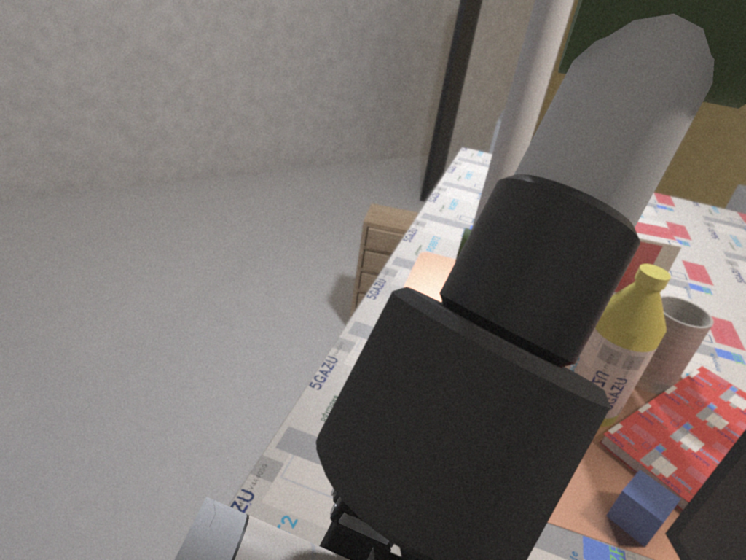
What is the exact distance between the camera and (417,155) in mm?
3982

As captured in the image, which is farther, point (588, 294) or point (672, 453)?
point (672, 453)

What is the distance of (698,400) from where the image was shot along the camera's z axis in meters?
0.633

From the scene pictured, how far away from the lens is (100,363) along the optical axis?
5.607 ft

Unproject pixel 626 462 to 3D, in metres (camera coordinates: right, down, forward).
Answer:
(0.273, 0.197, 0.550)

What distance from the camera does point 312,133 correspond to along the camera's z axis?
10.955 feet

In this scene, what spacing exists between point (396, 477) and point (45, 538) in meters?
1.454

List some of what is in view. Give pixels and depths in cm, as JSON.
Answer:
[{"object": "mug", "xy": [675, 343], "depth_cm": 61.5}, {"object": "cube", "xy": [642, 507], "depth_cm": 46.1}]

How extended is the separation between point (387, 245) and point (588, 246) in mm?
1674

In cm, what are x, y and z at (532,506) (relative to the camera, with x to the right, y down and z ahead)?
(4.2, 5.9, 13.4)

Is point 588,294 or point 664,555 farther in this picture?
point 664,555

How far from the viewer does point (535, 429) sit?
0.129m

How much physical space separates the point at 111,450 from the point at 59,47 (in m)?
1.922

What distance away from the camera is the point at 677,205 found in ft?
4.214

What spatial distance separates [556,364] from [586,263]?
0.031m

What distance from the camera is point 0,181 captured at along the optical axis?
247.8 cm

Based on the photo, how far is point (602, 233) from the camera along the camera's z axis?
13.9cm
